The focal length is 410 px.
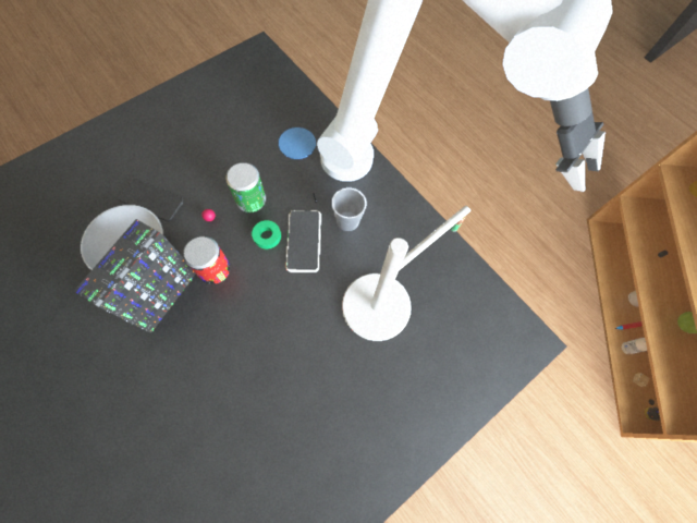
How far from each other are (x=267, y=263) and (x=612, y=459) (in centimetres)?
141.7

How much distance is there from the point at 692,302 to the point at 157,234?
1.471 meters

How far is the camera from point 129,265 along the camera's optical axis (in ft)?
2.416

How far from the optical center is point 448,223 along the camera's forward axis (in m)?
0.712

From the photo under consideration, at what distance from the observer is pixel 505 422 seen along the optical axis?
4.933 feet

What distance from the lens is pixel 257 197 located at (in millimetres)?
982

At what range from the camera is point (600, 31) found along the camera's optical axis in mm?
539

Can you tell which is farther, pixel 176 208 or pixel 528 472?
pixel 528 472

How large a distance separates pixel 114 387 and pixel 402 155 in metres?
1.486

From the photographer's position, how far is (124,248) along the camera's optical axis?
0.747m

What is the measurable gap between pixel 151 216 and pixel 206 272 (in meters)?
0.219

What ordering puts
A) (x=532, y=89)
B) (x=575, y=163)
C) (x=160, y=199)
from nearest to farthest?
(x=532, y=89), (x=575, y=163), (x=160, y=199)

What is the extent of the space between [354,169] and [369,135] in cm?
9.3

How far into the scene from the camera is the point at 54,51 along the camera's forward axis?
2064mm

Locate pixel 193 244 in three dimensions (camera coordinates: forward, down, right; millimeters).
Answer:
(872, -36, -327)

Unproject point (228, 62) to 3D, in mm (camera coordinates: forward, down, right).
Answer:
(1202, -577, -350)

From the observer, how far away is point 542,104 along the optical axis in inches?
80.89

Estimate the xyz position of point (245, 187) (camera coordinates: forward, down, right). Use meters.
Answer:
(0.927, -0.165, -0.231)

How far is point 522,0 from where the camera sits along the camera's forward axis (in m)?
0.522

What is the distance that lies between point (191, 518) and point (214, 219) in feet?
2.082

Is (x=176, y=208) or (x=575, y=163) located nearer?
(x=575, y=163)

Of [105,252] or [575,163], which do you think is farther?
[105,252]

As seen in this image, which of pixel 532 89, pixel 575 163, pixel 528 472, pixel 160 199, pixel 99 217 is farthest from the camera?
pixel 528 472
